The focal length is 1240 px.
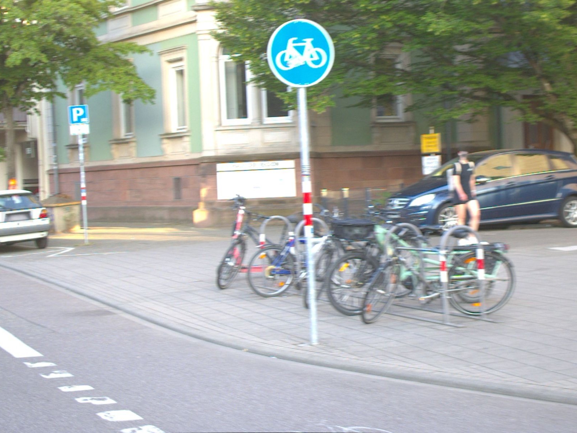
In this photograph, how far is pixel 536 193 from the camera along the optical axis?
78.9ft

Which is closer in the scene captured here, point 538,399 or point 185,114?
point 538,399

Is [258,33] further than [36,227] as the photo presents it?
No

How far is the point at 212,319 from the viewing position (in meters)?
14.0

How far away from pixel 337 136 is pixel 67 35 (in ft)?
26.6

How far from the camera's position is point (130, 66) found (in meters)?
34.9

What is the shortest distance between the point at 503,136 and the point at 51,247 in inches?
535

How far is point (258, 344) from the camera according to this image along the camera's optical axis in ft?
39.3

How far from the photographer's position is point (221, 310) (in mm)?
14713

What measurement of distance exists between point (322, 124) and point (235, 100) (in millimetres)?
2436

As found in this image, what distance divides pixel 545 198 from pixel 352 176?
9910mm

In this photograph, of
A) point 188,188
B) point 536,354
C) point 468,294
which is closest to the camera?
point 536,354

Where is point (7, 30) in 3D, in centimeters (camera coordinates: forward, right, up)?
(3116, -711, 468)

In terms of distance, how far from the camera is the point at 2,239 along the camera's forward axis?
2778 cm

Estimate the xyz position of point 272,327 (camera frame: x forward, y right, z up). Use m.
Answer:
(13.05, -0.16, -1.16)

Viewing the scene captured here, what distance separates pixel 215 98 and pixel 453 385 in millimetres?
23435

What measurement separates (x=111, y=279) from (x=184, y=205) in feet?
51.7

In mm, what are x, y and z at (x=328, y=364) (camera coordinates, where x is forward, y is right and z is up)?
(10521, 342, -1248)

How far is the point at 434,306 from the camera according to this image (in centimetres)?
1209

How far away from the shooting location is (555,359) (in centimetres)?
1012

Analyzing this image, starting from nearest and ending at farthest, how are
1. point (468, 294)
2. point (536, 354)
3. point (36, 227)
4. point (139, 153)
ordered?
1. point (536, 354)
2. point (468, 294)
3. point (36, 227)
4. point (139, 153)

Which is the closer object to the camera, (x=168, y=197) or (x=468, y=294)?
(x=468, y=294)

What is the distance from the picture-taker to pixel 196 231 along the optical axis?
31.6m
